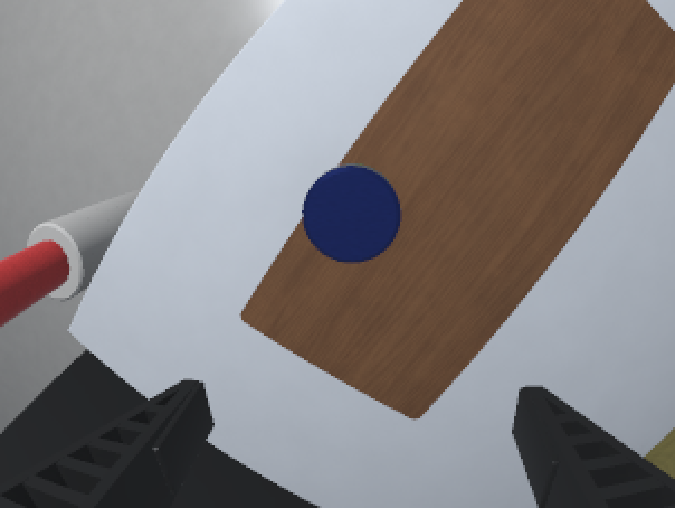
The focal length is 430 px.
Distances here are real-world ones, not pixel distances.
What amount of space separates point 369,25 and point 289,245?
0.22 m

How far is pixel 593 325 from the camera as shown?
0.42m

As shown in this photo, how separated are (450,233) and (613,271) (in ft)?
0.65

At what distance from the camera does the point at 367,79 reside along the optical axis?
1.183 ft

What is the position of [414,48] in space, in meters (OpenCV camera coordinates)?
(0.066, -0.186, 0.349)

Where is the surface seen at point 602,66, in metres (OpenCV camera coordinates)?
(0.257, -0.187, 0.335)

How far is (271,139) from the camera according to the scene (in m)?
0.38

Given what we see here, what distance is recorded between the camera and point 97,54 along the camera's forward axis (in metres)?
1.21

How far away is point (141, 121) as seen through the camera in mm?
1266

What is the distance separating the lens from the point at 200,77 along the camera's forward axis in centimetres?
121.7

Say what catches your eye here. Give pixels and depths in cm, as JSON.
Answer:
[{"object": "can", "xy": [352, 213], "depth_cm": 35.9}]

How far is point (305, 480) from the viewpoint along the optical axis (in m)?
0.50

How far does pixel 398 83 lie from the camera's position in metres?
0.36
